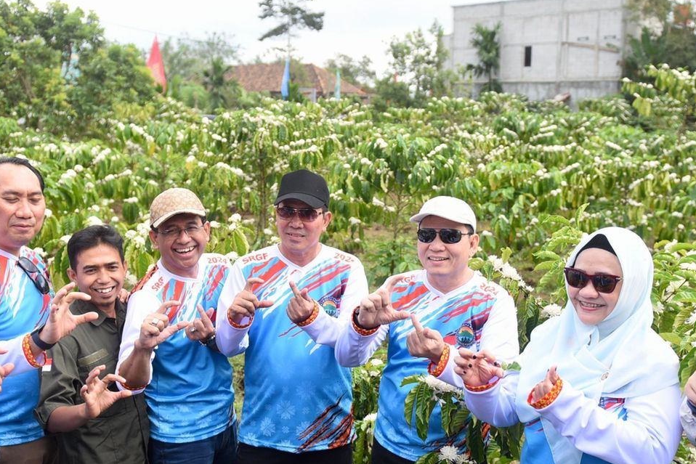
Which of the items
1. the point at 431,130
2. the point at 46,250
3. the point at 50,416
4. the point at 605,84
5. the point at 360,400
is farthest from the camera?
the point at 605,84

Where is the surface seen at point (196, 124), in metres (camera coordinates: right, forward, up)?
(-1.65, 8.45, 1.17)

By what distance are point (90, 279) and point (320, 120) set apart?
6877 millimetres

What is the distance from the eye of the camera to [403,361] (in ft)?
9.32

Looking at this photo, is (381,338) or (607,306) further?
(381,338)

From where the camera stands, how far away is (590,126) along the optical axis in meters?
13.0

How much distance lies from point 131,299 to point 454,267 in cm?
123

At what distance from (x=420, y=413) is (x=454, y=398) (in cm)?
13

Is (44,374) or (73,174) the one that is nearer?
(44,374)

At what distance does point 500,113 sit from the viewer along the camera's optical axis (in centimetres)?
1508

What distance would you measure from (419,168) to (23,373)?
3785 millimetres

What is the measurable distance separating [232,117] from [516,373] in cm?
464

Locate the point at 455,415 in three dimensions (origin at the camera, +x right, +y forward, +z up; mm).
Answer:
(373, 2586, -635)

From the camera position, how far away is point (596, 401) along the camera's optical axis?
2.13 m

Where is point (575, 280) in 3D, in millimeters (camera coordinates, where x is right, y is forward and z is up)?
(680, 2242, -146)

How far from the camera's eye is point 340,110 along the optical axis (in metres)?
14.1

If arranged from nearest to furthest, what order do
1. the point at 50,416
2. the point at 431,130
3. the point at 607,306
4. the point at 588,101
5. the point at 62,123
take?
the point at 607,306 → the point at 50,416 → the point at 431,130 → the point at 62,123 → the point at 588,101

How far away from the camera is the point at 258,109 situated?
7519 millimetres

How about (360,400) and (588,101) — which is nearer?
(360,400)

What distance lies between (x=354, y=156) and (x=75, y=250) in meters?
4.34

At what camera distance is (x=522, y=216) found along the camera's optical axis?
7078 millimetres

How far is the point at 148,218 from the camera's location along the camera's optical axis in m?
4.76

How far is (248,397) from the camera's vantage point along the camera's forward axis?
3.06 m
